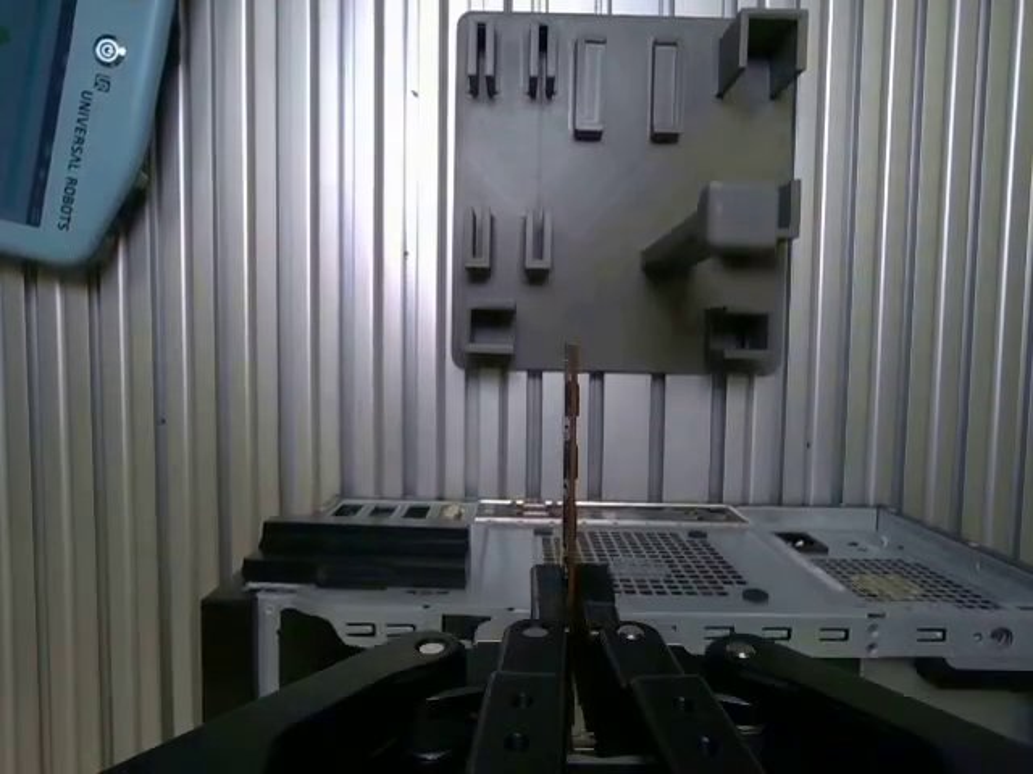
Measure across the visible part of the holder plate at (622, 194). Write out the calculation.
Real size: about 20.1 cm
Opposite edges: (454, 188), (800, 194)
Size in pixels = sqrt((800 - 454)^2 + (194 - 188)^2) = 346 px
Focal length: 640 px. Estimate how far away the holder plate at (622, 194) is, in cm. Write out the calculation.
Distance = focal length * real size / size in pixels = 640 * 20.1 / 346 = 37.2 cm
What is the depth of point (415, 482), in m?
0.407
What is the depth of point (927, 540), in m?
0.354
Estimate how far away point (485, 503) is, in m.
0.398
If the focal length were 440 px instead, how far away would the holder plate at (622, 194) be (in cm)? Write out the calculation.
Distance = focal length * real size / size in pixels = 440 * 20.1 / 346 = 25.6 cm
